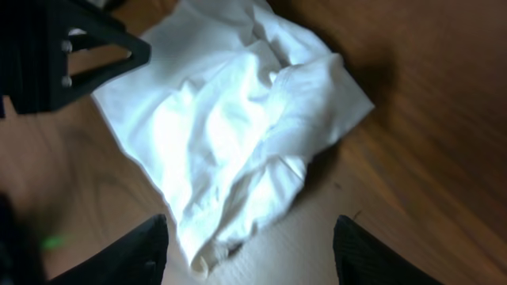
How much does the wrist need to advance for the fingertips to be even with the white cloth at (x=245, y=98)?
Roughly 15.0 cm ahead of the tips.

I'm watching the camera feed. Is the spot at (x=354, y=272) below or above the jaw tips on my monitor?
The spot at (x=354, y=272) appears below the jaw tips in the photo.

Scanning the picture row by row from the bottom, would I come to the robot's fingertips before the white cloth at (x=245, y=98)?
Yes.

